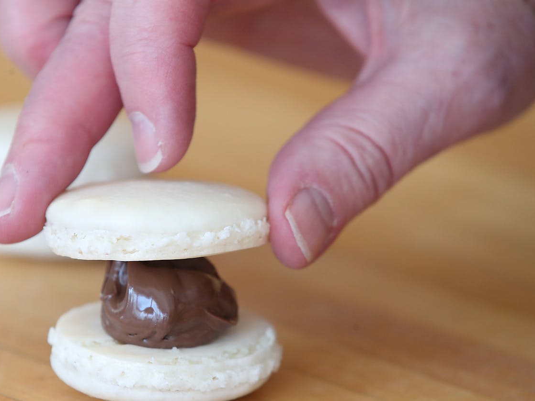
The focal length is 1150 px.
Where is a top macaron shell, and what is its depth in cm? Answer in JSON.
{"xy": [154, 220], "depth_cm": 22.8}
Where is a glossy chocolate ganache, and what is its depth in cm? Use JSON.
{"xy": [167, 303], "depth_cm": 24.1}
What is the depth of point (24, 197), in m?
0.251
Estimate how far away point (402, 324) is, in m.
0.295
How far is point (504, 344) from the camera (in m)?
0.285
